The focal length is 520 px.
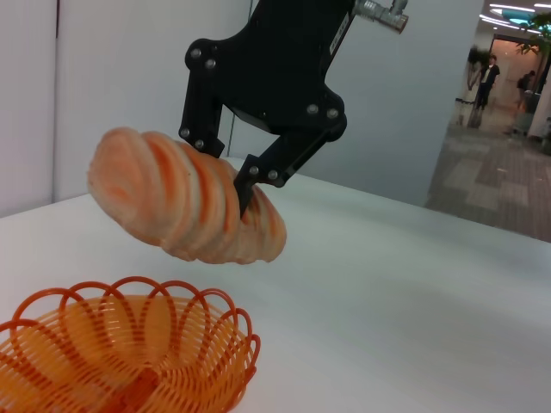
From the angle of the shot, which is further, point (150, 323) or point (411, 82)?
point (411, 82)

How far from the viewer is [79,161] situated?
601mm

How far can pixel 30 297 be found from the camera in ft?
0.972

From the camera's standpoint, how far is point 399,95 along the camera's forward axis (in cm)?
84.4

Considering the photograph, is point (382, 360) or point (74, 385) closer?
point (74, 385)

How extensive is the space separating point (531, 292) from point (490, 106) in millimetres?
4047

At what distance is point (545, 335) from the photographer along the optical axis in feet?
1.556

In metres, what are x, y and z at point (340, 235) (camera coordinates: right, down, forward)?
(0.086, 0.032, 0.637)

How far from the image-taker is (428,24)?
0.805m

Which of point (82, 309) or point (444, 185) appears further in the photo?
point (444, 185)

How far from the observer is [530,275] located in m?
0.612

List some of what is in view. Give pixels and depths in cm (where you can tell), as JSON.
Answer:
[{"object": "bread", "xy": [173, 197]}, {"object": "basket", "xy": [129, 353], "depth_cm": 32.7}]

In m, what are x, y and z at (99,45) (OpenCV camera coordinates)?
(-0.186, -0.179, 0.579)

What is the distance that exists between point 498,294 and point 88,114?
0.483 m

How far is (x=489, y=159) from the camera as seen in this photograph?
3.908 metres

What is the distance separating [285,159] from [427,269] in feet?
1.280

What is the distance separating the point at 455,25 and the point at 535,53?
12.454 ft

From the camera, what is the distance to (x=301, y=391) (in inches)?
13.50
